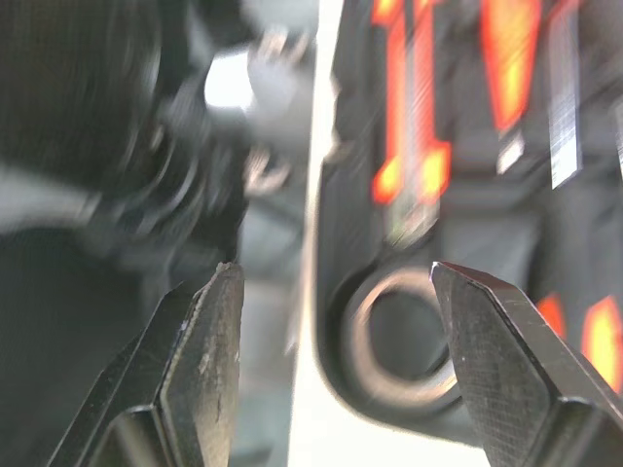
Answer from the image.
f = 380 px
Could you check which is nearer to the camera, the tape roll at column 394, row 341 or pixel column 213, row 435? Pixel column 213, row 435
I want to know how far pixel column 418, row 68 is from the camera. Approx. 18.4 centimeters
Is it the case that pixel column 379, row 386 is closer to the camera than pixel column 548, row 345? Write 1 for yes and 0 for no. 0
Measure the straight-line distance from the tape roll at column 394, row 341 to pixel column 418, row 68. Approx. 12.7 centimeters
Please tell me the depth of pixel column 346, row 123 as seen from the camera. Approx. 18.3 centimeters
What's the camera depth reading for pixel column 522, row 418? Approx. 6.1 centimeters
